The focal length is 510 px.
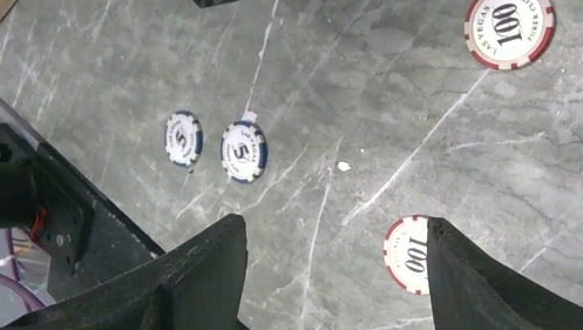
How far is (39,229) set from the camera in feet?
1.70

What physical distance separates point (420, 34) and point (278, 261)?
6.40 inches

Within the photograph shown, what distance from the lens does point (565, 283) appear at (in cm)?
20.7

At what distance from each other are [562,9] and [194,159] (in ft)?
0.83

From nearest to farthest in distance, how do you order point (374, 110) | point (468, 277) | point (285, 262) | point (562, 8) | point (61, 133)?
point (468, 277) < point (562, 8) < point (374, 110) < point (285, 262) < point (61, 133)

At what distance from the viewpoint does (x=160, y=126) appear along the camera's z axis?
0.40 m

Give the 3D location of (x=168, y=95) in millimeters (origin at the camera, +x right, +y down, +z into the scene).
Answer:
(-89, -51, 388)

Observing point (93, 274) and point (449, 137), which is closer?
point (449, 137)

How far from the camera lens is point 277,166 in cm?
31.8

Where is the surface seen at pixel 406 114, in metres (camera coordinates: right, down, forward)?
(0.059, -0.026, 0.255)

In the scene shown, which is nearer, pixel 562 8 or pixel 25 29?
pixel 562 8

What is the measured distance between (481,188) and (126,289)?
0.18 metres

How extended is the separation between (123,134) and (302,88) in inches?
7.61

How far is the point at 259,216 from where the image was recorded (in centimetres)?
33.1

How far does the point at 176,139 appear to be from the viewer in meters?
0.38

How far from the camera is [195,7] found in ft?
1.19

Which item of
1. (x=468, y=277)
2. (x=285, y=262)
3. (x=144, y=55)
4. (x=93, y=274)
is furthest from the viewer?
(x=93, y=274)

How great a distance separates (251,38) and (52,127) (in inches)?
11.00

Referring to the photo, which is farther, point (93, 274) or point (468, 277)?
point (93, 274)

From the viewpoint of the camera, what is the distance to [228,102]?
345 mm

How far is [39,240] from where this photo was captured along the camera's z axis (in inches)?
20.60

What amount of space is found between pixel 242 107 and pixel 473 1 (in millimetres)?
164

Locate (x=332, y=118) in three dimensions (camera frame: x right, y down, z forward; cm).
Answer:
(2.4, -2.6, 28.7)
